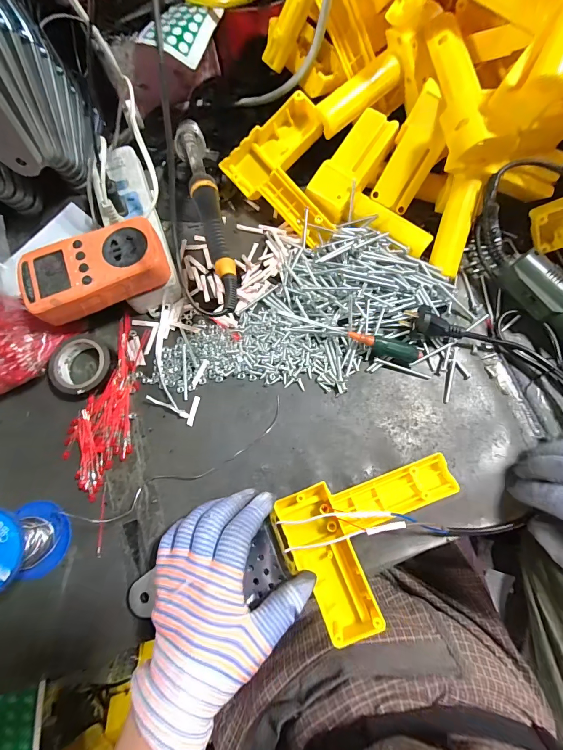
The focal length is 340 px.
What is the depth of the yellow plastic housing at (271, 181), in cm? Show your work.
Edge pixels: (242, 140), (333, 230)
True size ≈ 13.9 cm
Apparent size = √((333 - 242)² + (230 - 140)²) = 128 px
Depth = focal length × true size / apparent size = 340 × 13.9 / 128 = 36.9 cm
